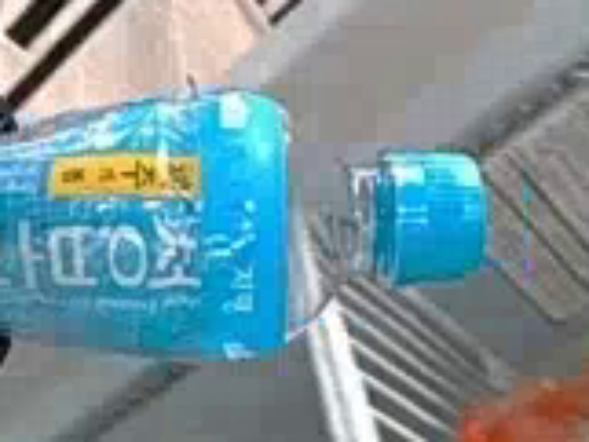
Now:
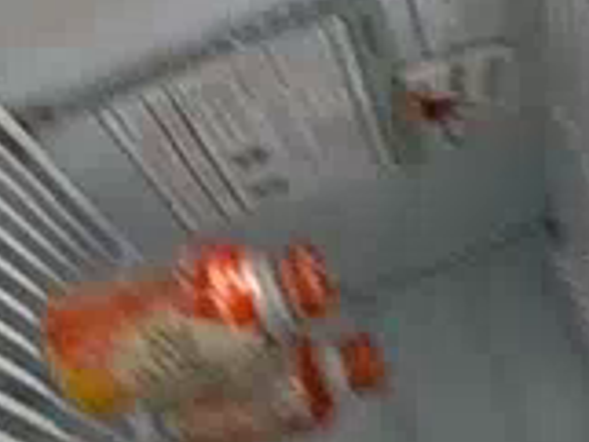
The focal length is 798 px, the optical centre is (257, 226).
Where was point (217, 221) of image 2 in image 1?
[585, 303]
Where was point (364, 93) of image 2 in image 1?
out of view
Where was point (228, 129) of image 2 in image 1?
[586, 186]
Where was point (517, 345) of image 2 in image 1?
out of view
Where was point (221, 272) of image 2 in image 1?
out of view
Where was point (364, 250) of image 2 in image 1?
out of view
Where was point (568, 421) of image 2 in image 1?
out of view
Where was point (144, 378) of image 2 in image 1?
out of view
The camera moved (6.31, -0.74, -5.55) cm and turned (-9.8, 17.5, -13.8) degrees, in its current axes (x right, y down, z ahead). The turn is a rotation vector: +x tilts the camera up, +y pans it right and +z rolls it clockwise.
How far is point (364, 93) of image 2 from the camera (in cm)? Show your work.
In image 1: out of view, so can't triangulate
Estimated depth ≈ 45.5 cm
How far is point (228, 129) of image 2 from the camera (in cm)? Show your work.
In image 1: (586, 186)
Lens distortion: small
Corrected for the turn = (586, 186) rotated by (9.8, -17.5, 13.8) degrees = (346, 103)
Parallax in x = 346 − 228 = 118 px
Pixels from centre = 346 − 257 = 89 px
Depth = (focal length × move right − pixels from centre × move ahead) ÷ parallax = (798 × 6.31 − 89 × (-5.55)) ÷ 118 = (5035.38 − (-493.95)) ÷ 118 = 5529.33 ÷ 118 = 46.9 cm
